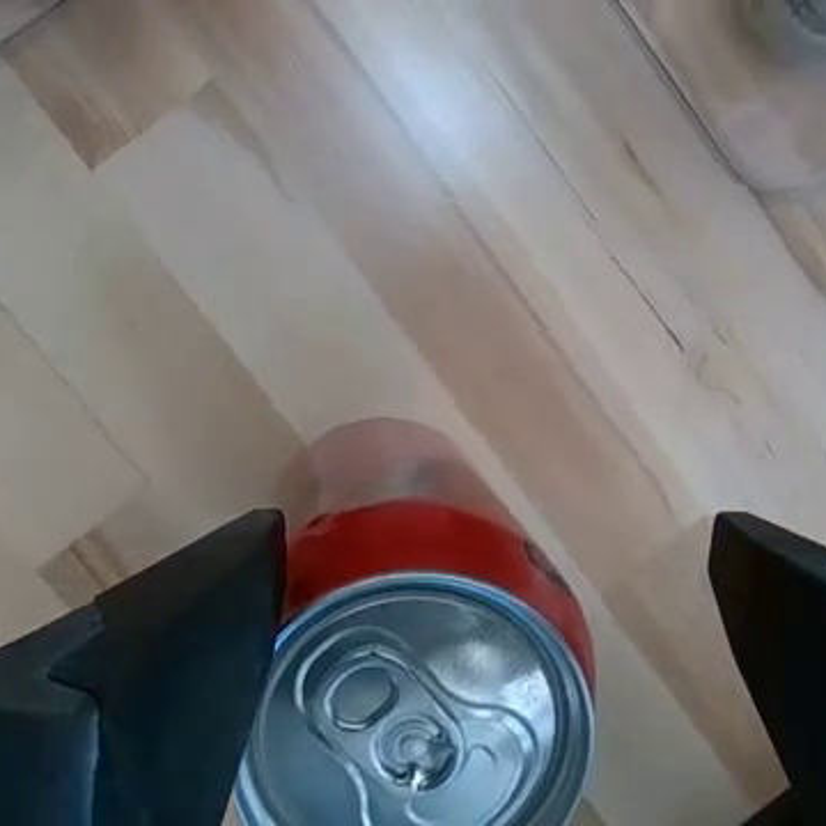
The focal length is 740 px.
fingertip centering move for the upright red can @ <423, 666>: left: 0.4 inches; down: 0.6 inches
